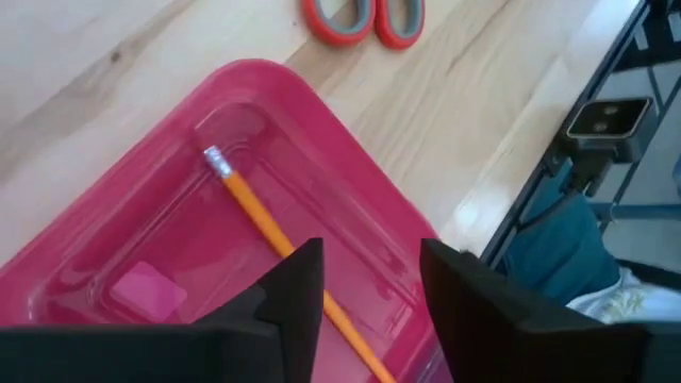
So if I just push forward from here, do I pass within 1 in of the red-handled scissors seen at [346, 38]? (yes/no) no
How far is the orange pencil seen at [232, 180] from the end of the gripper fingers? Use inches. Leave out the unit. 3.2
How far forward along the gripper's pointing direction does the red-handled scissors seen at [346, 38] sit relative to the gripper's fingertips? Use inches. Leave out the unit. 3.6
